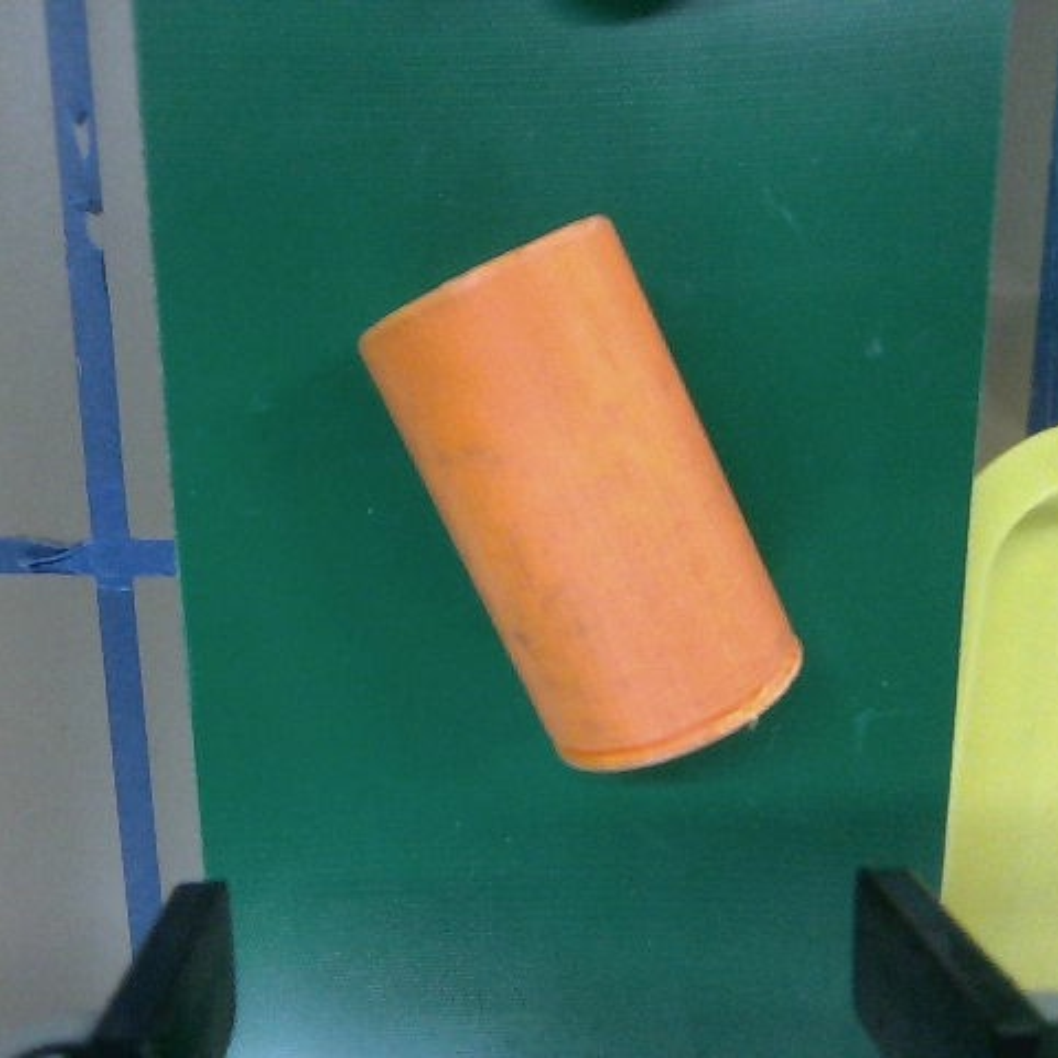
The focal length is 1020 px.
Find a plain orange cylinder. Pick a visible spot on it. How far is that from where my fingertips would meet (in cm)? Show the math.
Where the fingertips would meet: at (538, 905), depth ≈ 16.0 cm
Plain orange cylinder: at (527, 380), depth ≈ 15.2 cm
Ahead = object depth − fingertip depth = 15.2 − 16.0 = -0.8 cm
Right of the fingertips ≈ -0.2 cm
Down from the fingertips ≈ -8.1 cm
Total distance = √(ahead² + right² + down²) = √((-0.8)² + (-0.2)² + (-8.1)²) = 8.1 cm
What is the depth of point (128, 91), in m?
0.246
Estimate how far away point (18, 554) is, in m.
0.270
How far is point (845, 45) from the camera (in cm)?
17.3
